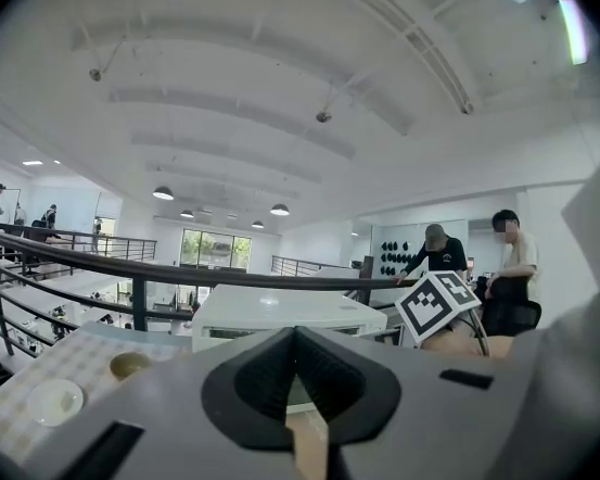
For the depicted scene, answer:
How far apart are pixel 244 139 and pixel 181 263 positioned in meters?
4.89

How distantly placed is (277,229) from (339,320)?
20.364ft

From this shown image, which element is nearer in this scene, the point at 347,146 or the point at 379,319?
the point at 379,319

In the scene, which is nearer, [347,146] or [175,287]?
[347,146]

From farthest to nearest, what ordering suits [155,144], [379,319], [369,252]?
[369,252] > [155,144] > [379,319]

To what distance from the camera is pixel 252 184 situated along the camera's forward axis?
4707mm

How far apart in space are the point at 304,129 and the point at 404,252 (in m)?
3.78

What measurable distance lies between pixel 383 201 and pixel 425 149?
3.802 feet

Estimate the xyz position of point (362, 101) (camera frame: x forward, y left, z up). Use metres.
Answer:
(1.892, -0.929, 1.994)

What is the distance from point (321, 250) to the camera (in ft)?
14.75

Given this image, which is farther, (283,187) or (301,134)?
(283,187)

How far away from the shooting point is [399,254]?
4.03 meters

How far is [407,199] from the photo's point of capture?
95.01 inches

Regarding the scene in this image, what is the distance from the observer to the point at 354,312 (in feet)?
1.18

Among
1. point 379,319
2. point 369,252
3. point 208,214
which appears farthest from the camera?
point 208,214

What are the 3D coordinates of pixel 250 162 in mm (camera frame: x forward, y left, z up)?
(3769, 1230, 1955)

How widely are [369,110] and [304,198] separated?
3534 millimetres

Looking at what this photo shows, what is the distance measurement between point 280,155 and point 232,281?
12.340ft

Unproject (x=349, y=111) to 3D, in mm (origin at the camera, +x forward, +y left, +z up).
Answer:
(2294, -855, 2148)

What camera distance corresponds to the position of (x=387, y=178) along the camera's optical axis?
278.8cm

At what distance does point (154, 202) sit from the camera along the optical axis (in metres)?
4.47

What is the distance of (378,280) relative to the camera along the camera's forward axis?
1.18 metres

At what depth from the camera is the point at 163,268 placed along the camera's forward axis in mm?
568
